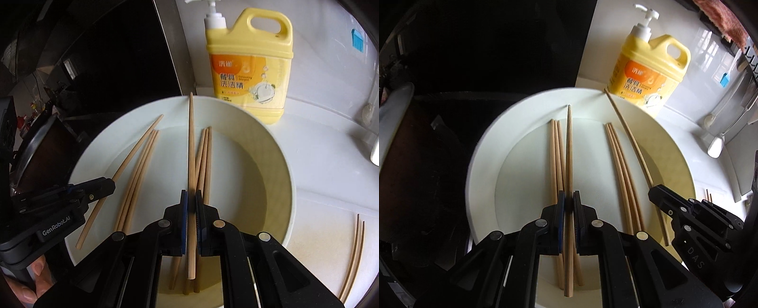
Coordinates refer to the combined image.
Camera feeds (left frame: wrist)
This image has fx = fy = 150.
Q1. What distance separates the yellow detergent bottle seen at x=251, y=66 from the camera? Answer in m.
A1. 0.169

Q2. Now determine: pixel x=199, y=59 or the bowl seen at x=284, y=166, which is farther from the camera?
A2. pixel x=199, y=59

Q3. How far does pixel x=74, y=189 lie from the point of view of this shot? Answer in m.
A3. 0.102

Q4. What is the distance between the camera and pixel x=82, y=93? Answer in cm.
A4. 36.9

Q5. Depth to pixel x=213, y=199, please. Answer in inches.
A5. 6.8

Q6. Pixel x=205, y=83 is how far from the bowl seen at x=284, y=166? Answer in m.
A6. 0.282

